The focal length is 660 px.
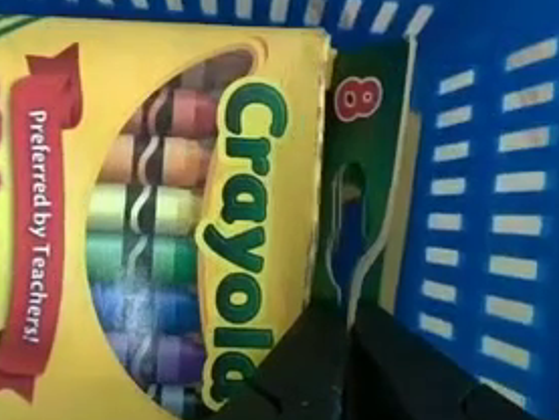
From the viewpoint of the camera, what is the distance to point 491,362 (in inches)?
4.26

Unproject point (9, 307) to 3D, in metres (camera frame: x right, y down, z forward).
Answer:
(-0.044, 0.016, 0.108)

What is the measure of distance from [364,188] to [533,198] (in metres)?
0.028

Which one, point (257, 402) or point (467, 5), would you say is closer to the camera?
point (257, 402)

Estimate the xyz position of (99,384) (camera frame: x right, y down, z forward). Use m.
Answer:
(-0.030, 0.029, 0.109)

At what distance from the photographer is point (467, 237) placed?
4.56 inches

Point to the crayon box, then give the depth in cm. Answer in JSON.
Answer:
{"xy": [37, 217], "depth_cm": 10.8}

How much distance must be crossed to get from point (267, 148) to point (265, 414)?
0.055 metres

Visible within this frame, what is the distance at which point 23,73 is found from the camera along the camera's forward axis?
109 mm

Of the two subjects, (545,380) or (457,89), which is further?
(457,89)

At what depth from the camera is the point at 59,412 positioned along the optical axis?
10.8 centimetres

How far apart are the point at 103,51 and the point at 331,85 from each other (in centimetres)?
3.9

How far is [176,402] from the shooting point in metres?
0.110

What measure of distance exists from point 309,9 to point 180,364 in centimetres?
6.6

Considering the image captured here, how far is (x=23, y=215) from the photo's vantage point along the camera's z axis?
108 millimetres

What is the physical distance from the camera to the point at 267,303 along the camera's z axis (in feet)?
0.367

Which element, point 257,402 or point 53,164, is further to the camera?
point 53,164

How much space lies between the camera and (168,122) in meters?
0.111
